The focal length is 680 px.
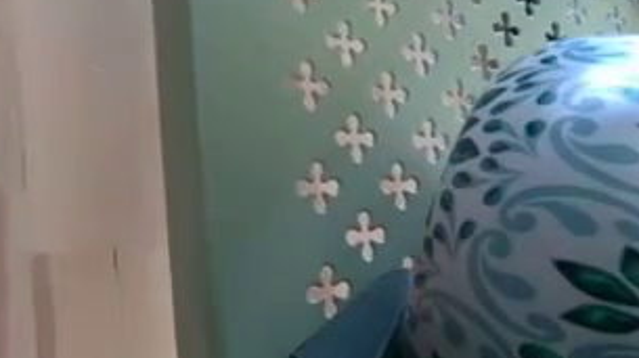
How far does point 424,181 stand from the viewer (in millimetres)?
112

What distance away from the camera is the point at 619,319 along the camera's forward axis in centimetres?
6.3

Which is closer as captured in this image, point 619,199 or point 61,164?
point 619,199

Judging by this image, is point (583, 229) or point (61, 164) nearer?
point (583, 229)

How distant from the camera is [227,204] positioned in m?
0.094

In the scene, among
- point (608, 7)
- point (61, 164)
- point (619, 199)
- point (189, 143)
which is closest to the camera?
point (619, 199)

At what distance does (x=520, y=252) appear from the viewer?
0.229ft

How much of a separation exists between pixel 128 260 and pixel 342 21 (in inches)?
5.97

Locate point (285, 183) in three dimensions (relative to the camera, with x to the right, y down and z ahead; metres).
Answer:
(-0.004, 0.001, 0.099)

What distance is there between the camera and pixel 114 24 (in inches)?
9.75

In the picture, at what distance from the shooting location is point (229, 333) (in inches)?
3.61

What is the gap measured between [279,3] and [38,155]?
15.0 centimetres

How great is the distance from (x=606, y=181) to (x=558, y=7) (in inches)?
3.42

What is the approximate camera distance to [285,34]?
10.3cm

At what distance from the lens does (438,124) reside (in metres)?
0.117

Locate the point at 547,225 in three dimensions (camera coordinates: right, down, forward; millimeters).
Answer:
(24, 5, 68)

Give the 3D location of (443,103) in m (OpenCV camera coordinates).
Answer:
(0.022, -0.013, 0.118)

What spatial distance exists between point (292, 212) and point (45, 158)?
0.154 meters

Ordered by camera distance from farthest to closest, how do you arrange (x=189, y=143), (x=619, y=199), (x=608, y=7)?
1. (x=608, y=7)
2. (x=189, y=143)
3. (x=619, y=199)

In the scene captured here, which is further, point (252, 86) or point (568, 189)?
point (252, 86)

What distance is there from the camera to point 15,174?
0.226 m
